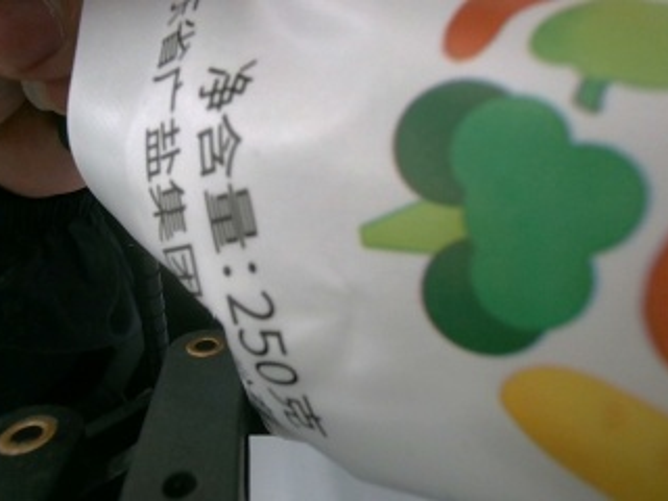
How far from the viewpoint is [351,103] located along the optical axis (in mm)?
50

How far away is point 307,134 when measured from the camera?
52mm

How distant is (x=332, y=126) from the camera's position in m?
0.05

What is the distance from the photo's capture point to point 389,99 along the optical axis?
4.8 centimetres

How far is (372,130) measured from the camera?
0.05 meters

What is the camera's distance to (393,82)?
0.158ft
